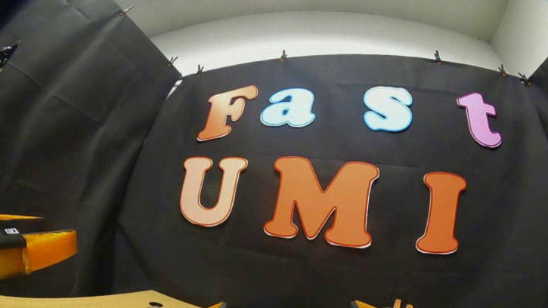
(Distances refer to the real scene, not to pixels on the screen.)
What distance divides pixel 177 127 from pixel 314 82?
733 millimetres

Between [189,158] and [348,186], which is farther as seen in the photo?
[189,158]

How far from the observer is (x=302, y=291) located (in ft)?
2.04

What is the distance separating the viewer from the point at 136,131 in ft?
3.77

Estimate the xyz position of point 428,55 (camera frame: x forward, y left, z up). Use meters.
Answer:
(1.179, -0.941, 0.779)

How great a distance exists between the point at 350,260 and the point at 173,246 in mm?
663

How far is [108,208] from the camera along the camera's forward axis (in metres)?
0.89

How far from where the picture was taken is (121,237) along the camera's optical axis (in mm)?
900

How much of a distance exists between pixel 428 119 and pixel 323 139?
43.3 centimetres

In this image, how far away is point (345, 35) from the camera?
4.759ft

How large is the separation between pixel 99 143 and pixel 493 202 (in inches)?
62.84

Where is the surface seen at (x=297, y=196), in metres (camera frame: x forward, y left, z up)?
(0.772, -0.077, -0.158)

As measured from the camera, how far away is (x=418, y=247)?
0.56 metres

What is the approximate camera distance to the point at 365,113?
898 millimetres

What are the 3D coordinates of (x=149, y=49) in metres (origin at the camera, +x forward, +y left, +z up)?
(1.298, 0.815, 0.833)

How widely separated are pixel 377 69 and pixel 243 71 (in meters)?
0.74

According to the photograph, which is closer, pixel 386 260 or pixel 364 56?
pixel 386 260

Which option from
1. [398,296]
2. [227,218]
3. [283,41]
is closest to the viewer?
[398,296]

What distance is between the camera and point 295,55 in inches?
56.26

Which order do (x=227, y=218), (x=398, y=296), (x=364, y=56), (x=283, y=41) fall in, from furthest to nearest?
(x=283, y=41) > (x=364, y=56) > (x=227, y=218) > (x=398, y=296)

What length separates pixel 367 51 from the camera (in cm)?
130.2

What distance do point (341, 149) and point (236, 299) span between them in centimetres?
69.8

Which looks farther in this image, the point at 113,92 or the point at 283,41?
the point at 283,41
